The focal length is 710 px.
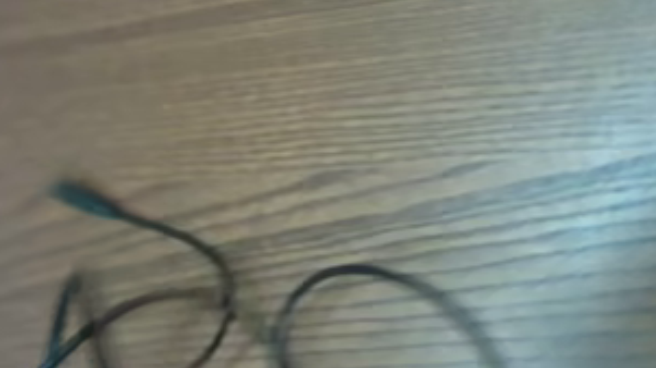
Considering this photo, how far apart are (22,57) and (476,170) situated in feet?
0.955

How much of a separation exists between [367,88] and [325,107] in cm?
2.4

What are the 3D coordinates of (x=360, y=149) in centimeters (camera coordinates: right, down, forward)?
(1.7, -1.7, 35.3)

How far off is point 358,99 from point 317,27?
0.045 meters

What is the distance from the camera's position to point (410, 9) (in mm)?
345

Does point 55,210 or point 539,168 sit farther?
point 55,210

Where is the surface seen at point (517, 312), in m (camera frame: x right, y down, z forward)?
(0.086, 0.059, 0.312)

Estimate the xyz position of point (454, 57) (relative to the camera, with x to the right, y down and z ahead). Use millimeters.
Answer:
(61, -60, 334)

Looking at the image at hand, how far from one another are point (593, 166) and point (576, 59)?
4.9 cm

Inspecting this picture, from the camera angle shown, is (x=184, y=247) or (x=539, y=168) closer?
(x=539, y=168)

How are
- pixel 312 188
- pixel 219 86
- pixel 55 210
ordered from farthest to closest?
pixel 55 210
pixel 219 86
pixel 312 188

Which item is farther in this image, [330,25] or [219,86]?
[219,86]

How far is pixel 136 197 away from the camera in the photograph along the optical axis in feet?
1.351

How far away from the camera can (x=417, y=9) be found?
1.129ft

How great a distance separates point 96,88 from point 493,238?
24.7 cm

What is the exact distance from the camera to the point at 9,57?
18.16 inches

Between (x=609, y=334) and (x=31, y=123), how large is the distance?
0.349 meters

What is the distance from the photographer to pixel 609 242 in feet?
0.971

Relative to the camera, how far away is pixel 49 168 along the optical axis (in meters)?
0.441

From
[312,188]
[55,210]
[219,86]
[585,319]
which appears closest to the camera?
[585,319]

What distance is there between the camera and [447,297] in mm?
328

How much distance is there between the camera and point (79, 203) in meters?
0.430

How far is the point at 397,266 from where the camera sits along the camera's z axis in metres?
0.340
